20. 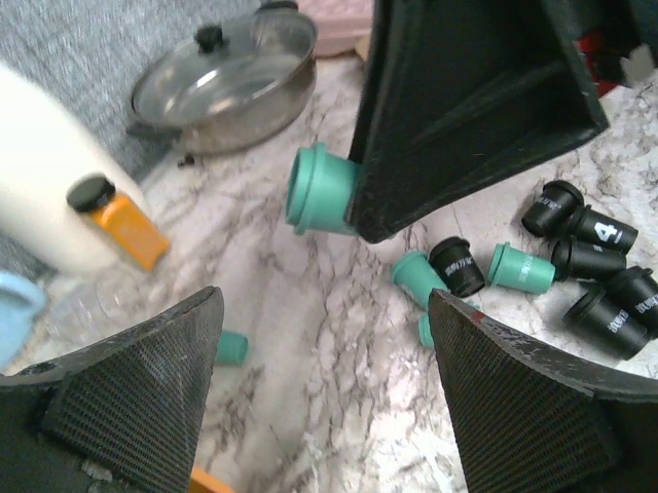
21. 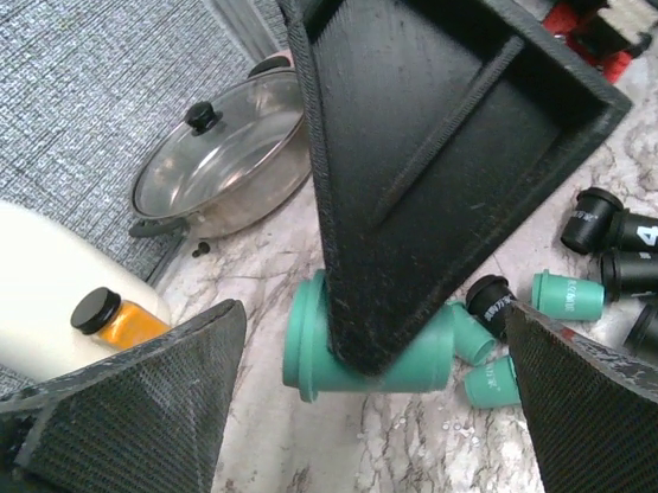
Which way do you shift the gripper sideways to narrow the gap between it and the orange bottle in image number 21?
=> left
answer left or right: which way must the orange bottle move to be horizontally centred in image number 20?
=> right
